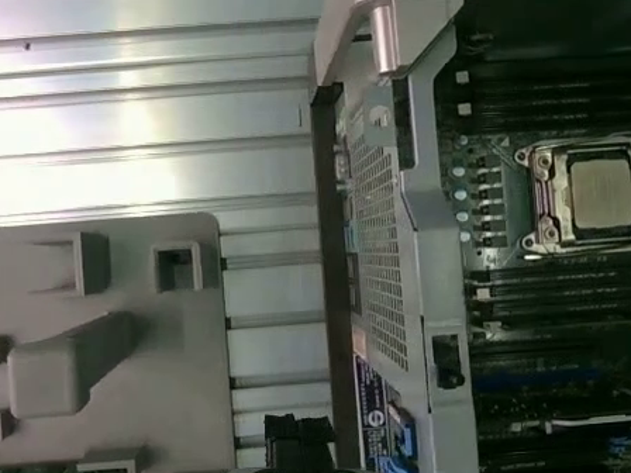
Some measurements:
<question>I'm trying to figure out how much farther back the spot at pixel (80,244) is than the spot at pixel (400,348). Any idea?
Options: 0.04 m | 0.07 m</question>
<answer>0.07 m</answer>
<question>Camera distance of the spot at pixel (168,80)?
Options: 0.37 m | 0.12 m | 0.21 m</question>
<answer>0.37 m</answer>
<question>Has the spot at pixel (73,203) got more than 0.5 m of space between it and the camera?
Options: No | Yes</question>
<answer>No</answer>
<question>how far away is the spot at pixel (26,72) from the camera in this shot
Options: 0.36 m | 0.21 m</question>
<answer>0.36 m</answer>
<question>How far away from the viewer does the spot at pixel (344,269) sit?
Options: 0.76 m | 0.24 m | 0.36 m | 0.52 m</question>
<answer>0.36 m</answer>
